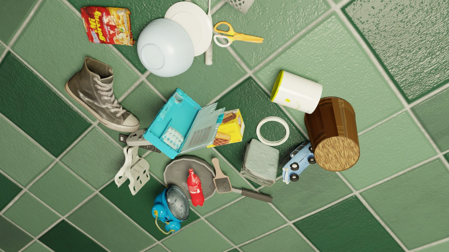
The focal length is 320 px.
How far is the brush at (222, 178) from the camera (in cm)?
98.4
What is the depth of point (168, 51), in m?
0.77
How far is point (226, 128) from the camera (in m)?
0.87
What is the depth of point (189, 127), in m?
0.78
